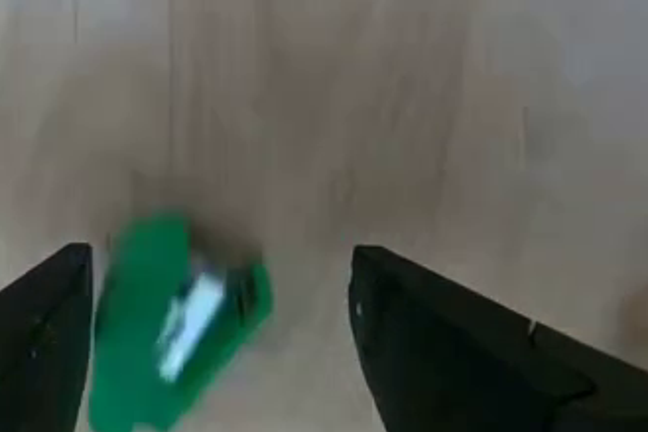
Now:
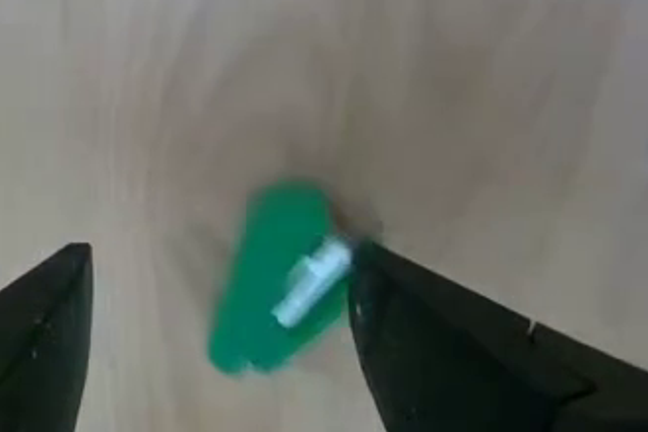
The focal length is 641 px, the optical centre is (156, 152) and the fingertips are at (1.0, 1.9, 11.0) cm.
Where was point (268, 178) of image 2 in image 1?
[116, 211]
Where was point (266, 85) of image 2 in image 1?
[98, 111]
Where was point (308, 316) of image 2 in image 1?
[189, 367]
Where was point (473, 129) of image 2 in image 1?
[336, 140]
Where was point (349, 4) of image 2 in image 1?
[177, 16]
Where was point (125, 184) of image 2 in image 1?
out of view
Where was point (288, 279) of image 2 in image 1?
[166, 325]
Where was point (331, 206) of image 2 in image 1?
[194, 233]
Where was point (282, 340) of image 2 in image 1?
[169, 397]
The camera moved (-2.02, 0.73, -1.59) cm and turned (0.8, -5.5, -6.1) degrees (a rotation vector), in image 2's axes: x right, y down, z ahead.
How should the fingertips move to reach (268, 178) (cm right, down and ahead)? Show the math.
Same point in image 1: (116, 211)
Lens distortion: small
Corrected for the turn = (116, 211) rotated by (-0.8, 5.5, 6.1) degrees = (171, 219)
Disparity in x = 171 - 268 = -97 px
Pixels from centre = 171 - 156 = 15 px
Depth = (focal length × move right - pixels from centre × move ahead) / disparity = (641 × (-2.02) - 15 × (-1.59)) / (-97) = (-1294.82 - (-23.85)) / (-97) = -1270.97 / (-97) = 13.1 cm
Right of the camera = (x - centre x) × depth / focal length = (268 - 156) × 13.1 / 641 = 2.3 cm
Down from the camera = (y - centre y) × depth / focal length = (178 - 152) × 13.1 / 641 = 0.5 cm
Offset = (right, down, depth) - fingertips = (2.3, 0.5, 13.1) - (1.0, 1.9, 11.0) = (1.3, -1.4, 2.1) cm
Between the fingers? no
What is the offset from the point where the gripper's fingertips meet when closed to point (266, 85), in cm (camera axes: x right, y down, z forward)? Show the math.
Same point in image 1: (98, 111)
Lens distortion: small
Corrected for the turn = (98, 111) rotated by (-0.8, 5.5, 6.1) degrees = (164, 117)
Disparity in x = 164 - 266 = -102 px
Pixels from centre = 164 - 156 = 8 px
Depth = (focal length × move right - pixels from centre × move ahead) / disparity = (641 × (-2.02) - 8 × (-1.59)) / (-102) = (-1294.82 - (-12.72)) / (-102) = -1282.1 / (-102) = 12.6 cm
Right of the camera = (x - centre x) × depth / focal length = (266 - 156) × 12.6 / 641 = 2.2 cm
Down from the camera = (y - centre y) × depth / focal length = (85 - 152) × 12.6 / 641 = -1.3 cm
Offset = (right, down, depth) - fingertips = (2.2, -1.3, 12.6) - (1.0, 1.9, 11.0) = (1.2, -3.2, 1.6) cm
Between the fingers? no
